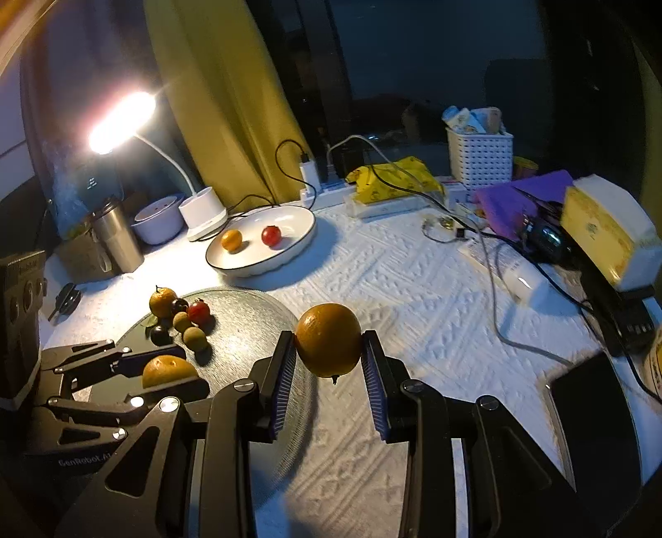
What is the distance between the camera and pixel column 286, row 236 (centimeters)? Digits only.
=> 39.2
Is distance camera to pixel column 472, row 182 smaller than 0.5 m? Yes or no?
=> Yes.
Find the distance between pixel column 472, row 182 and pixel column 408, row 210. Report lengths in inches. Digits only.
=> 4.7
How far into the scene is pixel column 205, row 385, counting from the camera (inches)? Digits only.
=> 5.4
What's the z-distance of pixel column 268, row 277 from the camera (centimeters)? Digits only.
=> 32.9
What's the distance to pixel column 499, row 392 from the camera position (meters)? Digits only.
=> 0.144
